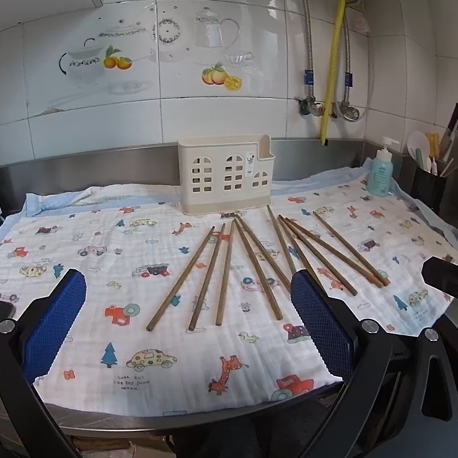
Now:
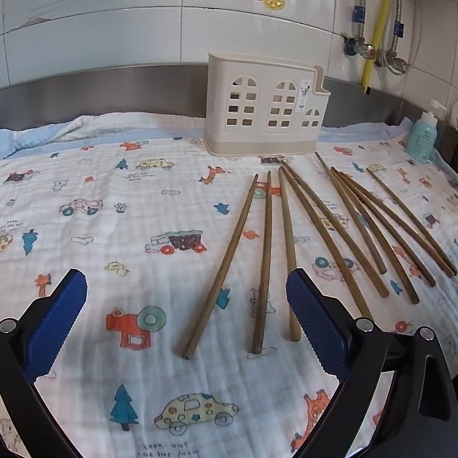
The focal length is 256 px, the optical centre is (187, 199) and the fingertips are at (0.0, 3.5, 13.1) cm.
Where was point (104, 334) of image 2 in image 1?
[103, 318]
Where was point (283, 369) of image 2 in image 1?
[208, 341]
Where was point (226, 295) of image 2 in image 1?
[178, 299]
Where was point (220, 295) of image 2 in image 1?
[173, 299]
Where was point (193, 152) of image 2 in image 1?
[171, 213]
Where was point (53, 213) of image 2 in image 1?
[74, 255]
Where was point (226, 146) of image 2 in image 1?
[195, 207]
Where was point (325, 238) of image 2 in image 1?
[256, 265]
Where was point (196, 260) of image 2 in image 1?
[162, 280]
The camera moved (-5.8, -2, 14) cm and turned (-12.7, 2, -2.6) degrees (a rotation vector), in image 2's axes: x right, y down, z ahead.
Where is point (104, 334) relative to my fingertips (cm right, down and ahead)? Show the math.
In image 1: (103, 318)
Lens distortion: large, but it has little effect on this depth
With the camera's turn undone = (103, 318) rotated by (12.7, -2, 2.6) degrees = (96, 252)
Parallax in y = 252 - 334 = -82 px
Pixels from centre = 252 - 199 = 53 px
Depth = (focal length * move down - pixels from centre * move ahead) / parallax = (256 * (-2) - 53 * 14) / (-82) = (-512 - 742) / (-82) = -1254 / (-82) = 15.3 cm
Right of the camera: about -5.7 cm
Down from the camera: about 9.4 cm
From the fingertips = (right, down, depth) - fingertips = (-5.7, 9.4, 15.3) - (0.0, 3.5, 13.1) = (-5.7, 5.9, 2.2) cm
Between the fingers? no
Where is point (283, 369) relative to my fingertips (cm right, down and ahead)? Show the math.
In image 1: (208, 341)
Lens distortion: too large to triangulate
Estimated depth: about 13.8 cm
Right of the camera: about 6.6 cm
Down from the camera: about 11.6 cm
From the fingertips = (right, down, depth) - fingertips = (6.6, 11.6, 13.8) - (0.0, 3.5, 13.1) = (6.6, 8.1, 0.7) cm
Between the fingers? no
